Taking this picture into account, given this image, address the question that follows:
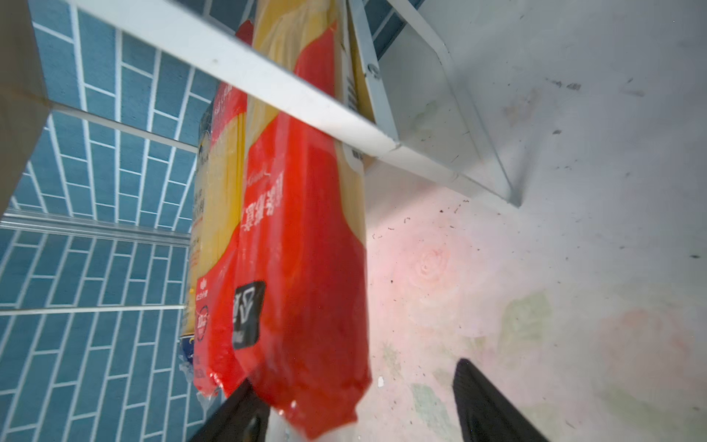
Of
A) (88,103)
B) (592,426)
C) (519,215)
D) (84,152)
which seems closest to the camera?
(592,426)

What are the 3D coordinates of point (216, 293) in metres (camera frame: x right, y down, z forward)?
(-0.090, 0.037, 0.157)

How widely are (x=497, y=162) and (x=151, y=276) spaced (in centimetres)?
86.0

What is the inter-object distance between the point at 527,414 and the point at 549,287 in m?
0.087

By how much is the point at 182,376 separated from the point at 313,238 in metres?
0.801

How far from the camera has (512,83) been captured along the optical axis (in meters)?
0.225

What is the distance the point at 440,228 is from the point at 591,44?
17.2 centimetres

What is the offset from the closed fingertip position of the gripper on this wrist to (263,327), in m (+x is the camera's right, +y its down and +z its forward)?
(-0.029, -0.022, -0.016)

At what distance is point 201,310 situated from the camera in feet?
0.557

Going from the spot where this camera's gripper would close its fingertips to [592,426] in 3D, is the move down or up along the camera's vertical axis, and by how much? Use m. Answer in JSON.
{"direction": "down", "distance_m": 0.064}

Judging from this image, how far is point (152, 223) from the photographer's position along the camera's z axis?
0.697 metres

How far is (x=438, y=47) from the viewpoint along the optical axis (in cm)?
29.1

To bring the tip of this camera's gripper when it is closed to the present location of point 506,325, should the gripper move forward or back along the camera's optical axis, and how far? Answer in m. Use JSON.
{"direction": "forward", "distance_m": 0.105}

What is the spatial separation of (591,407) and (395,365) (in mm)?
162

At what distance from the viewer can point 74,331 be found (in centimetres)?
56.0

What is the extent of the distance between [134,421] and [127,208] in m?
0.465

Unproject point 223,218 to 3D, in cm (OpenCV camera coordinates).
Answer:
(-9.6, -0.8, 17.7)

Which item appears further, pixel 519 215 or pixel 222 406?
pixel 519 215

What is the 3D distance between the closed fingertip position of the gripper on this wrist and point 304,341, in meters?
0.033

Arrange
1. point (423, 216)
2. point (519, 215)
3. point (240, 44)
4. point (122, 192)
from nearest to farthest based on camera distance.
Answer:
point (240, 44) → point (519, 215) → point (423, 216) → point (122, 192)

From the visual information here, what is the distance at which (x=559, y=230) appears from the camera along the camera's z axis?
0.601 ft

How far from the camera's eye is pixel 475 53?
10.15 inches

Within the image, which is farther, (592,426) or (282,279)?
(592,426)

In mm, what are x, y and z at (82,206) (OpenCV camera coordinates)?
(-654, -56, 588)

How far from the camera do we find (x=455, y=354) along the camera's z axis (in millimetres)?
227

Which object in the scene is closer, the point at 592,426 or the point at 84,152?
the point at 592,426

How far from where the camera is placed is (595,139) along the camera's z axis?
175mm
